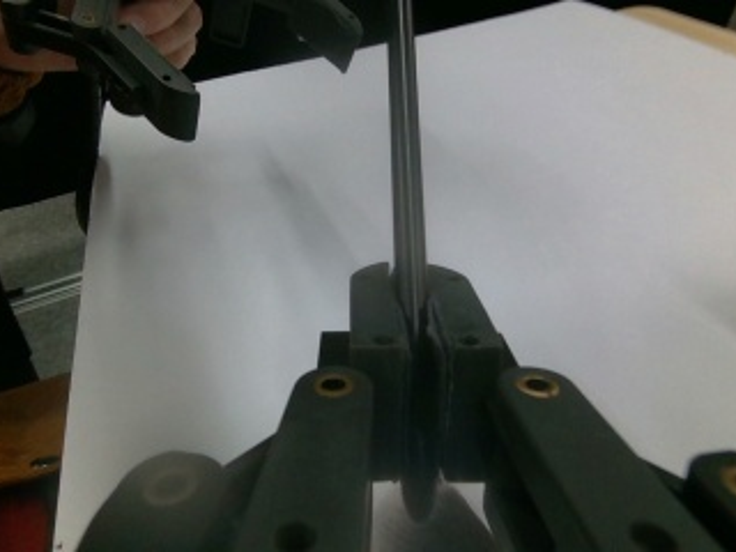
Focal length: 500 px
**Question:** So how far away from us is the spot at (106, 334) in this picture?
[A] 8.4 cm
[B] 14.3 cm
[C] 24.3 cm
**Answer:** C

**Question:** the spot at (215, 431) further from lens than the spot at (626, 254)
[A] Yes
[B] No
**Answer:** B

**Question:** How far away does the spot at (254, 385) sit from the point where this was shot?
[A] 39.0 cm
[B] 21.4 cm
[C] 11.7 cm
[D] 6.4 cm
**Answer:** B

**Question:** How much distance separates the camera from the spot at (272, 318)?
[A] 24.1 cm
[B] 34.8 cm
[C] 50.3 cm
**Answer:** A

**Question:** What distance is the spot at (589, 127) from the camera at?
[A] 123.6 cm
[B] 34.2 cm
[C] 65.0 cm
[D] 235.1 cm
**Answer:** B

**Question:** Work out how far the spot at (385, 86) is from the camera's viewpoint.
[A] 74.4 cm
[B] 42.2 cm
**Answer:** B

